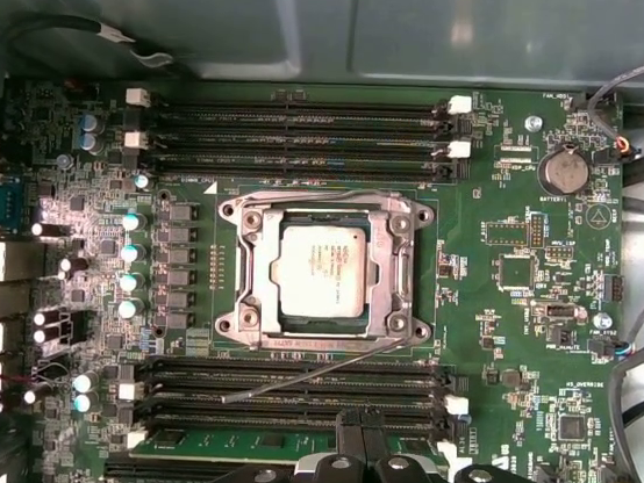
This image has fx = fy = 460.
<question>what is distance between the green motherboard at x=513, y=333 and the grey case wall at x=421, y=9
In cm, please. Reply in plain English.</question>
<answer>About 15.1 cm, straight-line.</answer>
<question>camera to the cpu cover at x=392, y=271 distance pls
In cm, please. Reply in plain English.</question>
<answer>Approximately 21.5 cm.</answer>
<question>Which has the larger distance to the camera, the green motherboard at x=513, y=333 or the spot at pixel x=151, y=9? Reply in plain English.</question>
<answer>I think the green motherboard at x=513, y=333.</answer>
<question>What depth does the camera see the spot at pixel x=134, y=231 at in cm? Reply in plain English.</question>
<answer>About 22.4 cm.</answer>
